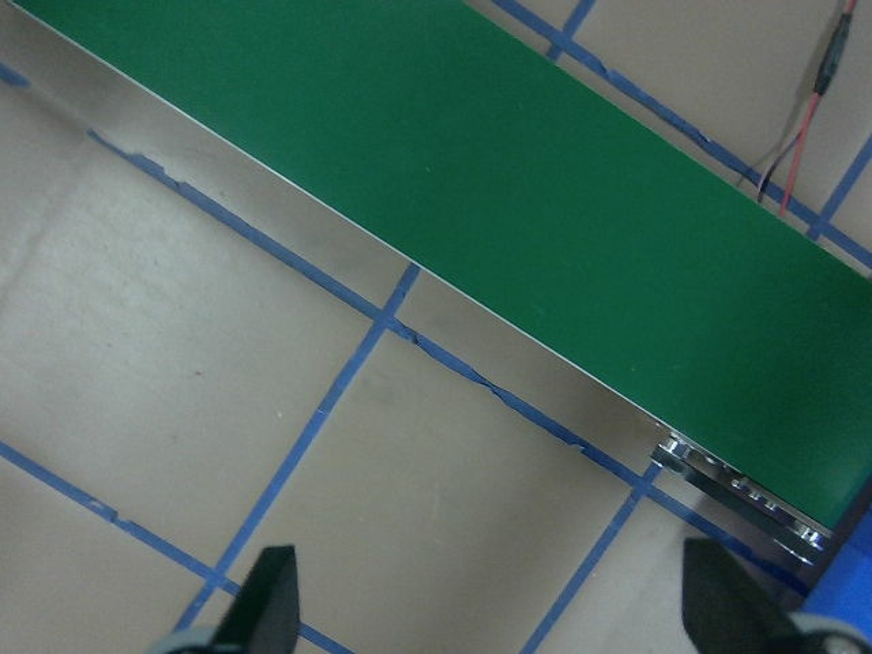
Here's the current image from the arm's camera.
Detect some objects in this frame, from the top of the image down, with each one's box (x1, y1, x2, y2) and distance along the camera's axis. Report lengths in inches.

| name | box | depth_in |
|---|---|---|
| green board | [19, 0, 872, 527] | 15.5 |
| red and black wire | [756, 0, 857, 217] | 18.3 |
| blue object | [0, 63, 30, 87] | 17.5 |

